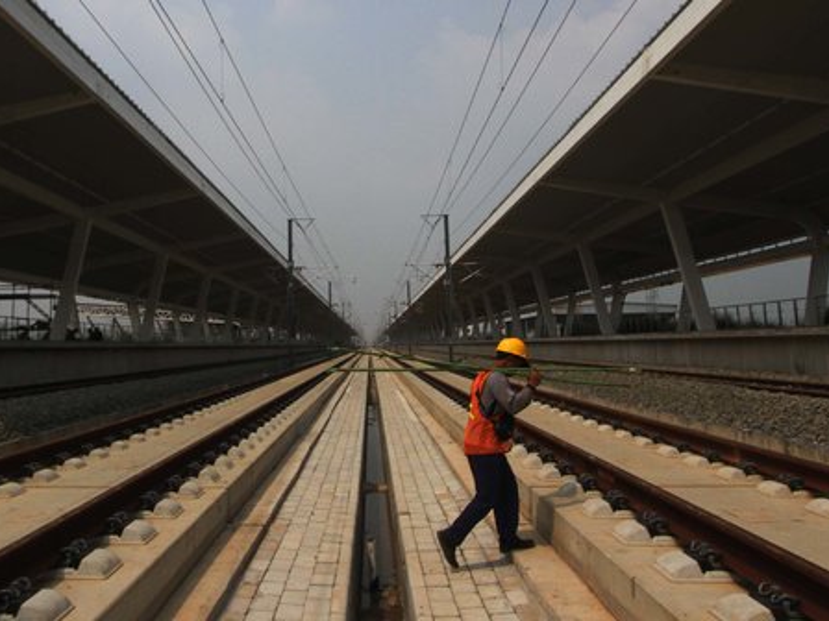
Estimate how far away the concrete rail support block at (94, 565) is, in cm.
484.0
